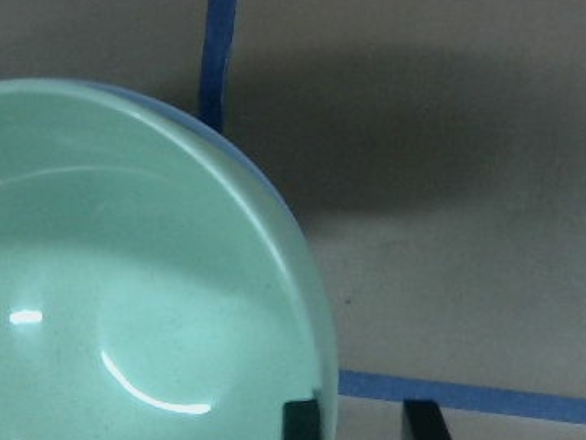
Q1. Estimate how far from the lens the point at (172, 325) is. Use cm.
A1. Estimated at 26.2 cm.

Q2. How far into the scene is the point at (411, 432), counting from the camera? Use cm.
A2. The point at (411, 432) sits about 14.6 cm away.

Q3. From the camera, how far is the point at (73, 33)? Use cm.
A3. Maybe 26.5 cm.

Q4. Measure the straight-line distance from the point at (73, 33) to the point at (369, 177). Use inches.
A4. Approximately 4.6 in.

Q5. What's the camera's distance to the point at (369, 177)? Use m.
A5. Its depth is about 0.274 m.

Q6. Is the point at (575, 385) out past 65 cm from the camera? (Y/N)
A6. N

